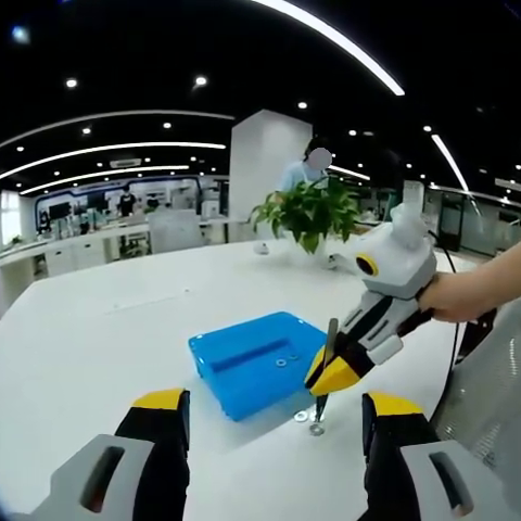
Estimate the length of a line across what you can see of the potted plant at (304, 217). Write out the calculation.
Physical size ≈ 32.0 cm
Endpoints: (272, 231), (353, 198)
Size in the image = sqrt((353 - 272)^2 + (231 - 198)^2) = 87 px
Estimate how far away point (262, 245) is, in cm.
104.1
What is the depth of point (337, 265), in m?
0.813
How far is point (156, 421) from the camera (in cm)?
7.1
